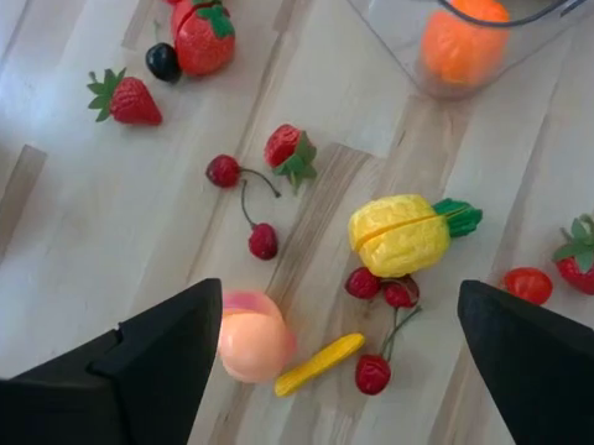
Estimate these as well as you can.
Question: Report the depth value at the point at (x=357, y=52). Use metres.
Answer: 0.281 metres

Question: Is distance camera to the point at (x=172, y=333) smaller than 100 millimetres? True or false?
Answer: True

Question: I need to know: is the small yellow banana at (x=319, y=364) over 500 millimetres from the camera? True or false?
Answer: False

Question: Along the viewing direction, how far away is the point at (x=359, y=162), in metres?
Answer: 0.273 metres

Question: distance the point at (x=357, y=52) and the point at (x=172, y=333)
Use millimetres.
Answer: 258 millimetres

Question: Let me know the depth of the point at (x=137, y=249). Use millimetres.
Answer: 289 millimetres

